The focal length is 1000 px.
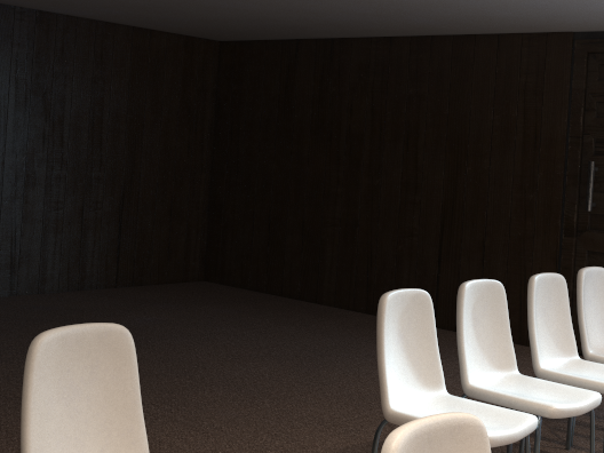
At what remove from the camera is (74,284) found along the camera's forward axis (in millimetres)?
9086

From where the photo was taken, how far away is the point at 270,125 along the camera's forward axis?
31.8 feet

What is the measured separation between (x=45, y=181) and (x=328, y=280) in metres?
2.69

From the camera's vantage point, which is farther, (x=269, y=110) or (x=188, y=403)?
(x=269, y=110)

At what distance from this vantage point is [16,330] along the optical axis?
720 cm

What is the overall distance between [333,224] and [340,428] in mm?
4050

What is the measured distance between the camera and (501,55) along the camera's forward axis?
8.04m

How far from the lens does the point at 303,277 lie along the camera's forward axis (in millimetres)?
9449

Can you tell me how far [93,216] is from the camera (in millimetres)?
9155

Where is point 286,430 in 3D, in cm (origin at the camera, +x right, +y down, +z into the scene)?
(-8, 103, 518)

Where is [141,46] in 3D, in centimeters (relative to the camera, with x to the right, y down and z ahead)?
(-152, -170, 935)

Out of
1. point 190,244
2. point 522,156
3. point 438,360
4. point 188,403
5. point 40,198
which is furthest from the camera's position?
point 190,244

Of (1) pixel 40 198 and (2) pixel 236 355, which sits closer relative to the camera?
(2) pixel 236 355

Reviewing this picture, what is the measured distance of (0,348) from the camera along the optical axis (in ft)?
21.6

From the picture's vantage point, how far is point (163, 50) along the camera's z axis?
9.56m

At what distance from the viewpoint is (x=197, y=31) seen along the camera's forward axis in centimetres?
935

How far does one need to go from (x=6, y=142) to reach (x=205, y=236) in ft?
8.35

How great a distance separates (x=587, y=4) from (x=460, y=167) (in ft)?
7.53

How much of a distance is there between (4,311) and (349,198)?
3.15 m

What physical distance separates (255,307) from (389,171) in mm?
1680

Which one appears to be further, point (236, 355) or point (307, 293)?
point (307, 293)

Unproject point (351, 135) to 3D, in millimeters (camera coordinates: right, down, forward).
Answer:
(449, -826, 9045)

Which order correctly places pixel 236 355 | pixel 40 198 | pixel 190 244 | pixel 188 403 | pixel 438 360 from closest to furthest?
pixel 438 360 < pixel 188 403 < pixel 236 355 < pixel 40 198 < pixel 190 244
